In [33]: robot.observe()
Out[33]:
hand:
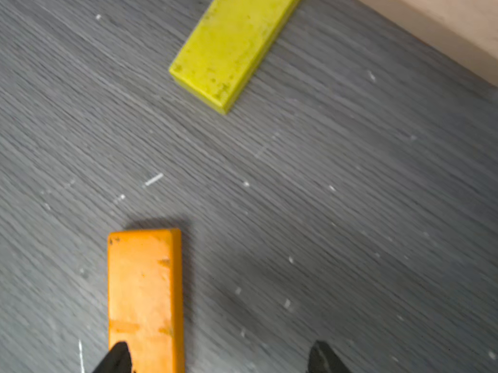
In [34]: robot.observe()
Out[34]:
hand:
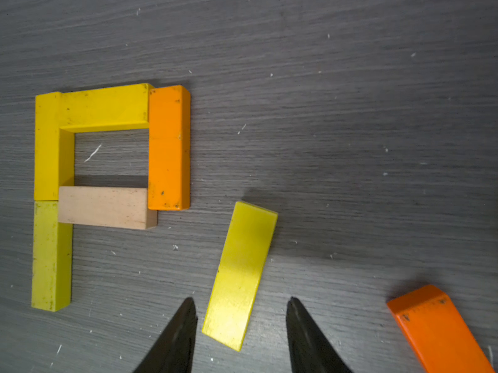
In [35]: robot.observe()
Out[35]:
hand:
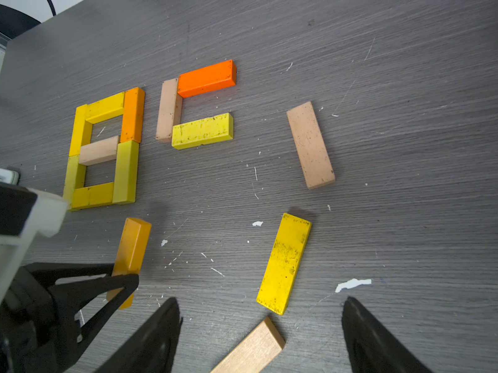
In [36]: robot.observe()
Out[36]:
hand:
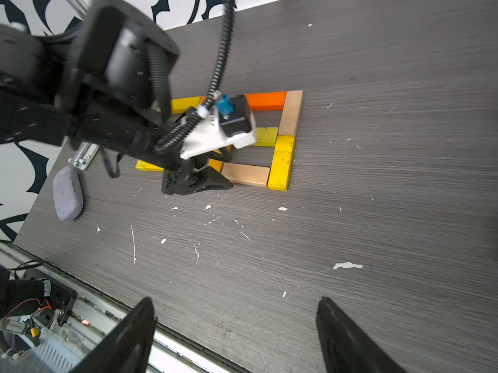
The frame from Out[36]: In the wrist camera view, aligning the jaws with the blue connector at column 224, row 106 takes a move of 18 mm left and 63 mm up.
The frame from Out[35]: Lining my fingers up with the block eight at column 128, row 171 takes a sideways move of 211 mm left.
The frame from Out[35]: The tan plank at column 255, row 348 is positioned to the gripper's left.
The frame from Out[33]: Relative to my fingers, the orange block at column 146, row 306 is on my left.
